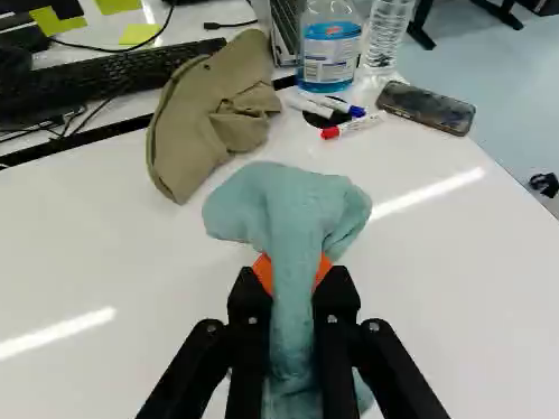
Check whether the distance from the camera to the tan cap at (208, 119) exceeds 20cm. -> yes
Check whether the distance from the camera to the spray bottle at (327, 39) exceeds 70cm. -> no
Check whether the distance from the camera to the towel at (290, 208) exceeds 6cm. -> yes
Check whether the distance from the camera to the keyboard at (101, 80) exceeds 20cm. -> yes
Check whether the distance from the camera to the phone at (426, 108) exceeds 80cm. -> no
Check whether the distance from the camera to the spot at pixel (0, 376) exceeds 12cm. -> yes
